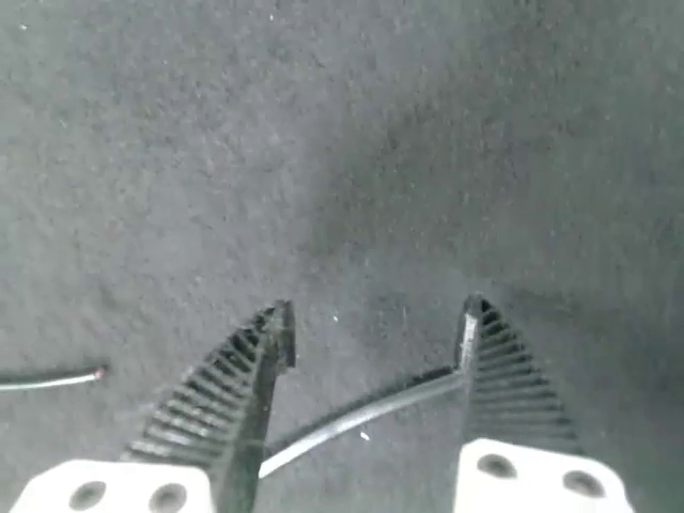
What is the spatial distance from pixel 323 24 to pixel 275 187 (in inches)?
1.75

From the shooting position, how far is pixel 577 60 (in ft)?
0.399

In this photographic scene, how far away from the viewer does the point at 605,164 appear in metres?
0.123

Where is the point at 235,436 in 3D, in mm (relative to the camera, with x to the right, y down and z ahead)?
(-20, 31, 84)

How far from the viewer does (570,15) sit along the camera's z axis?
121 millimetres

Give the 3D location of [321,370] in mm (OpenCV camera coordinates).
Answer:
(-9, 32, 137)

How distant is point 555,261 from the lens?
0.127m

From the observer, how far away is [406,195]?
129 millimetres

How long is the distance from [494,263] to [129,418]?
116mm

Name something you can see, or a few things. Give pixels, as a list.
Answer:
- black cable (352, 418)

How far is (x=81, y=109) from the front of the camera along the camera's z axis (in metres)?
0.137

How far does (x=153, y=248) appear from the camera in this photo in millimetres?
139

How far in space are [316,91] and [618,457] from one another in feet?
0.420

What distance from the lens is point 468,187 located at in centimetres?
12.7

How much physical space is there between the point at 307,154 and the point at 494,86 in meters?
0.052
